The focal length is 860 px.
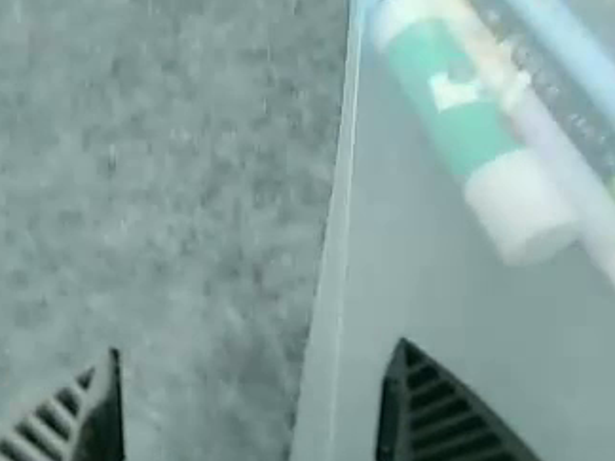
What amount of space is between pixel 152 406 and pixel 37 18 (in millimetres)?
118

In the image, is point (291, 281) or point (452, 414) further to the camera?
point (291, 281)

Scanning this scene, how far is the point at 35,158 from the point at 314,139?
0.237ft

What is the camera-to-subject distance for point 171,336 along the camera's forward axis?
7.75 inches

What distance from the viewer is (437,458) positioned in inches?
4.11

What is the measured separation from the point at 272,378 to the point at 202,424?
1.9cm

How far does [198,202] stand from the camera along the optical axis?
21.1 centimetres

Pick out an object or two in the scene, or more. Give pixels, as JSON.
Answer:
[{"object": "glue stick", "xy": [460, 122]}]

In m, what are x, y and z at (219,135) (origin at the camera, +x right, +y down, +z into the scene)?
(-0.023, -0.025, 0.220)

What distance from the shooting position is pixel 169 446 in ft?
0.604

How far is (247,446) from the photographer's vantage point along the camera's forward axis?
7.31 inches

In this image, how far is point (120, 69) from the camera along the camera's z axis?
22.9cm

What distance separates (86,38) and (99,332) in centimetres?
8.6

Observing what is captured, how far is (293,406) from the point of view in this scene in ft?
0.624

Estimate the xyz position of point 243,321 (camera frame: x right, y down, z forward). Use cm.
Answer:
(-1.5, 2.1, 19.9)

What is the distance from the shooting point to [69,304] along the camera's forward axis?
19.9cm
